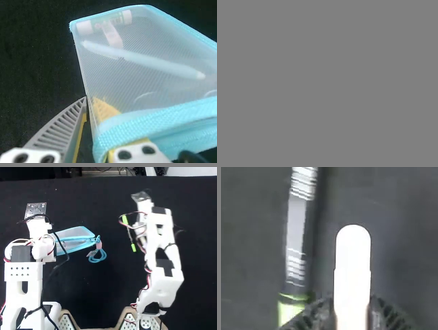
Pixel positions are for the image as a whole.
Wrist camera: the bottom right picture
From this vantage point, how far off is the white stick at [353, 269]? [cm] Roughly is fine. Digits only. 12
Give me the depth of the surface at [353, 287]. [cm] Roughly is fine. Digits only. 12
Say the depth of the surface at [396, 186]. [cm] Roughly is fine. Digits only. 14
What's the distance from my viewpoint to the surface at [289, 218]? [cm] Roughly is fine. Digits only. 15
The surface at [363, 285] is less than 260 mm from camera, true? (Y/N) Y
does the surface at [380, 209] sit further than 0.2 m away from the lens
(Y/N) N
